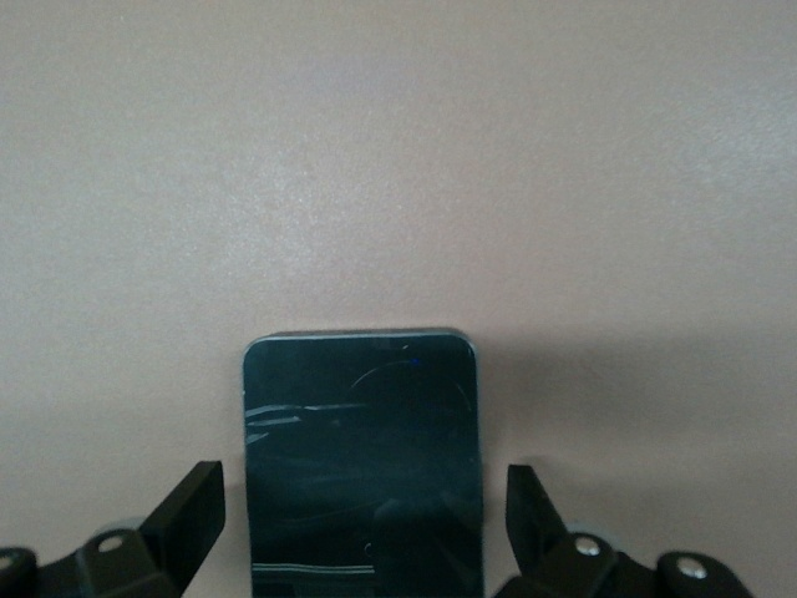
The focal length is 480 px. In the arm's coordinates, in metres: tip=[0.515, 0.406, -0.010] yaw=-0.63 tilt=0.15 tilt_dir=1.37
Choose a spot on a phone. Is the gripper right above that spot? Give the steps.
Phone: at (363, 462)
Spot straight below the gripper: (369, 476)
Gap right in the image ≈ 0.000 m
Gap up in the image ≈ 0.010 m
Image right, in the arm's axes = (cos(yaw), sin(yaw)) = (cos(-0.63), sin(-0.63)) = (0.808, -0.589)
Image up, in the arm's axes = (-sin(yaw), cos(yaw)) = (0.589, 0.808)
Move = gap right * image right + gap up * image up = 0.000 * (0.808, -0.589) + 0.010 * (0.589, 0.808) = (0.006, 0.008) m
Goal = tip + move = (0.515, 0.406) + (0.006, 0.008) = (0.521, 0.414) m
Distance to move = sqrt(0.006^2 + 0.008^2) = 0.010 m
Lined up (within 0.02 m)? 0.010 < 0.02, so yes
